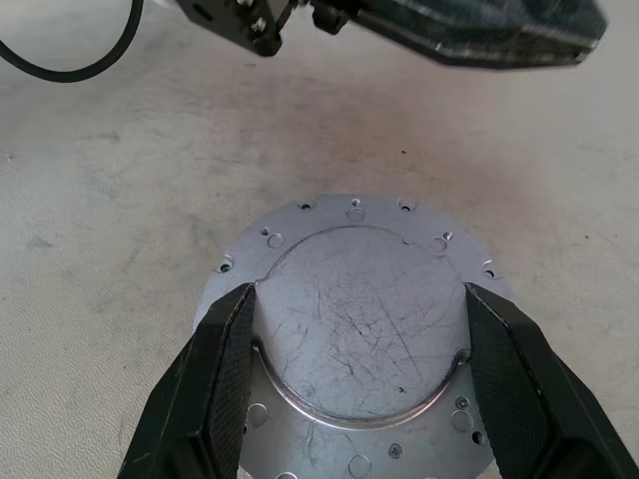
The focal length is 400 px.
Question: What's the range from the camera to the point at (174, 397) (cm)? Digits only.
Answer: 6.7

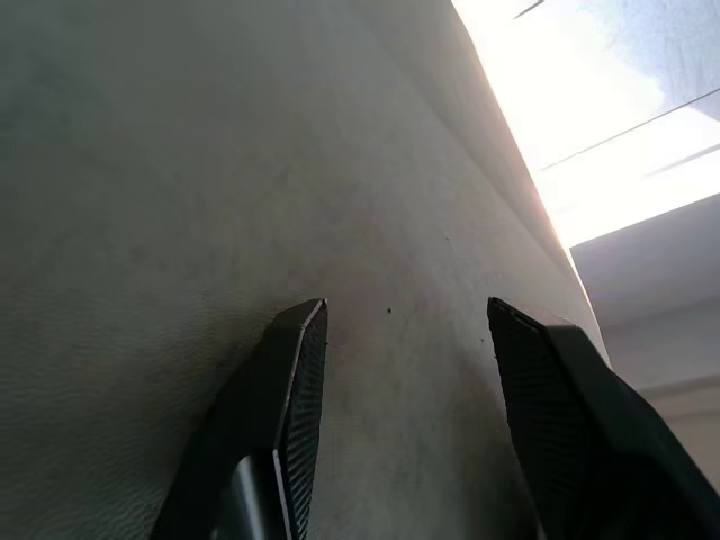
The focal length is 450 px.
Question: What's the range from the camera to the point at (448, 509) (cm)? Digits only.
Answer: 12.8

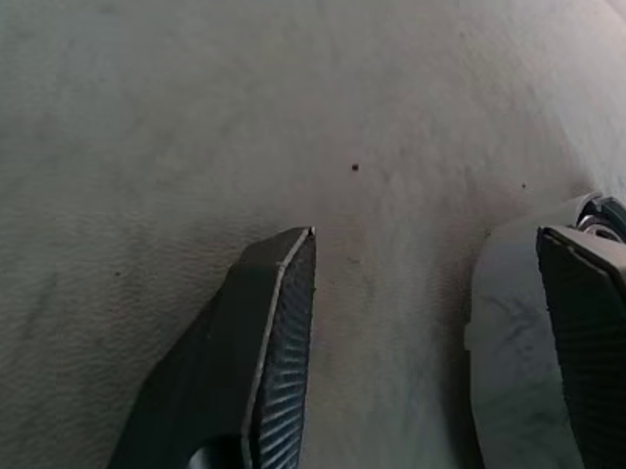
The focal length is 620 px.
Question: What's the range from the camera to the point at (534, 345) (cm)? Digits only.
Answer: 12.3

